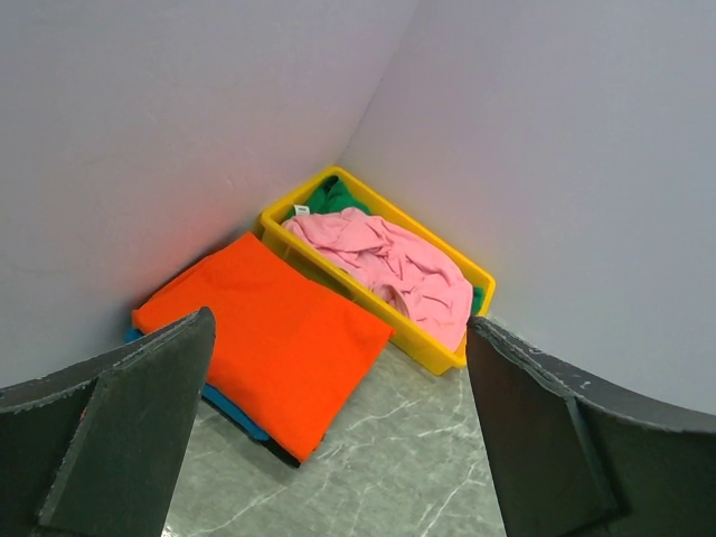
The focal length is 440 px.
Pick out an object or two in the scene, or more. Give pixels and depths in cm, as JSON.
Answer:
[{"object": "teal shirt", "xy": [228, 405], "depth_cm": 46.3}]

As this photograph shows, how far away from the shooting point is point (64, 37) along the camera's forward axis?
236 mm

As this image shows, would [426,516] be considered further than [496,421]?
Yes

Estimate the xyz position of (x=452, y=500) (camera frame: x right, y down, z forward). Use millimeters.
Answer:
(119, 284, 539)

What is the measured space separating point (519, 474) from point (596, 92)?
2.159ft

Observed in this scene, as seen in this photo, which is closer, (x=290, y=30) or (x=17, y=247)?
(x=17, y=247)

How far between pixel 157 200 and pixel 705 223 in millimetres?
718

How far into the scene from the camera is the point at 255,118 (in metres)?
0.460

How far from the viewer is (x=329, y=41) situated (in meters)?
0.493

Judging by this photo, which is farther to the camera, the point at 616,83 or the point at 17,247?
the point at 616,83

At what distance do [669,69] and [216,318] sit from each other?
25.53 inches

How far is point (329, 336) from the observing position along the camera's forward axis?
0.532 meters

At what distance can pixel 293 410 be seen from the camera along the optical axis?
0.456m

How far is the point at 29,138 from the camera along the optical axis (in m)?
0.253

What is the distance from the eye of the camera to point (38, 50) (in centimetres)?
22.9

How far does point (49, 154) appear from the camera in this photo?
0.888 ft

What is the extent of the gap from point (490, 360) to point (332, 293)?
1.493 feet

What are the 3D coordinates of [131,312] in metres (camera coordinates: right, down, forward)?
(-0.255, 0.047, 0.493)
